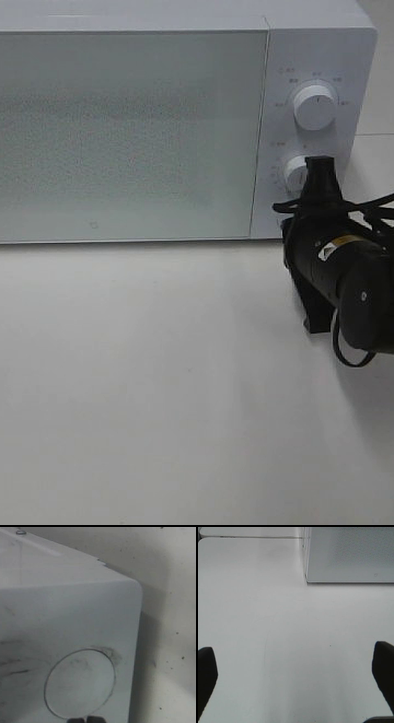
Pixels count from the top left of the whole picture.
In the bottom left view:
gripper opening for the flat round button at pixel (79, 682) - 3.5 centimeters
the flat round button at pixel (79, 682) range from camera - 14.1 centimeters
